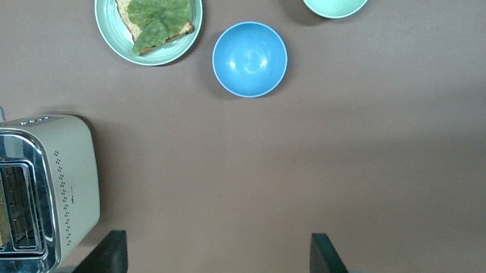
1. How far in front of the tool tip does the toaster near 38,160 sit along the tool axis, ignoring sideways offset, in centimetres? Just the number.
30.4
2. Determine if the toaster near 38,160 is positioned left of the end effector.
yes
